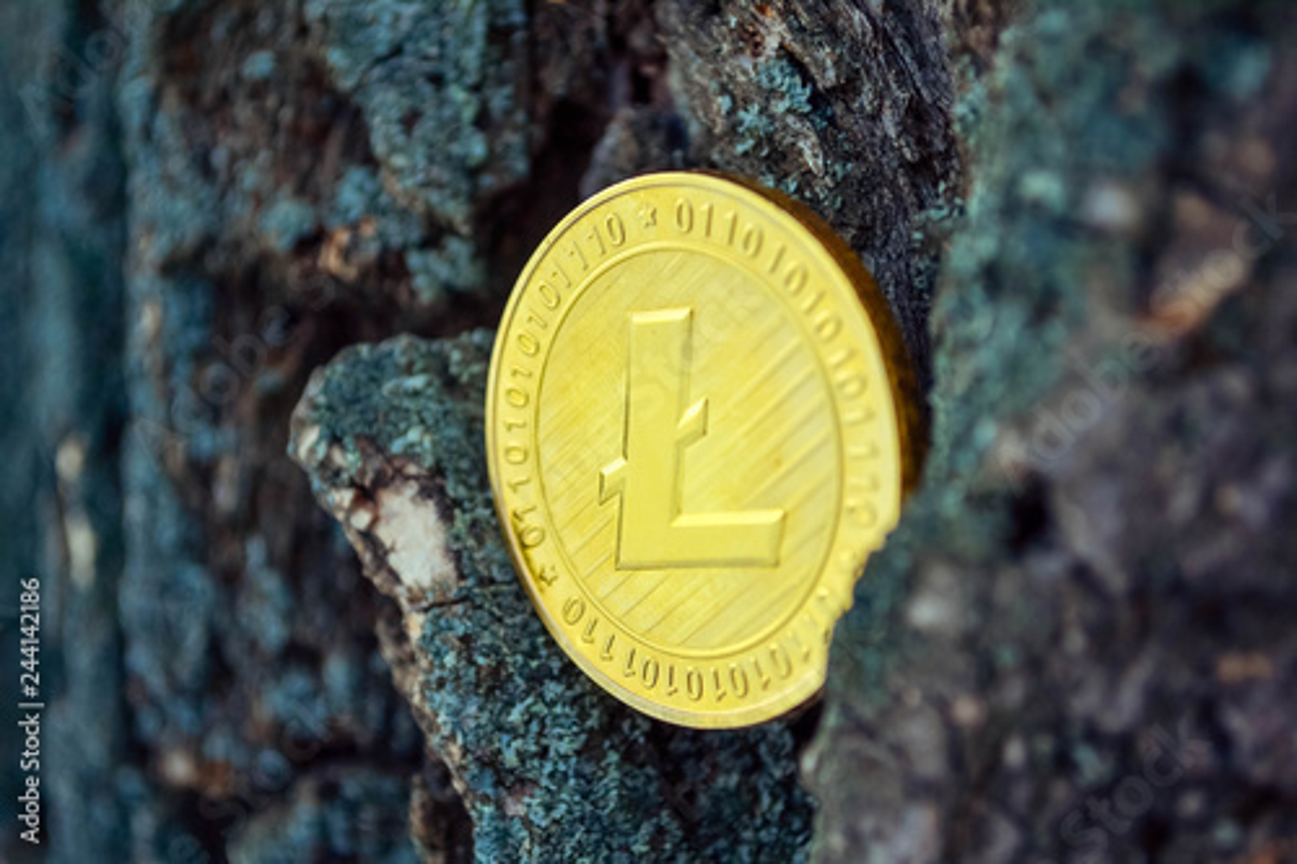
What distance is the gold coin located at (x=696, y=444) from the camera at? 14.3 centimeters
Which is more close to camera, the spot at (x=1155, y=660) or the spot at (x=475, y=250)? the spot at (x=1155, y=660)
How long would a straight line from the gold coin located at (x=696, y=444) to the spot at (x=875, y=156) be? 2.8 centimeters
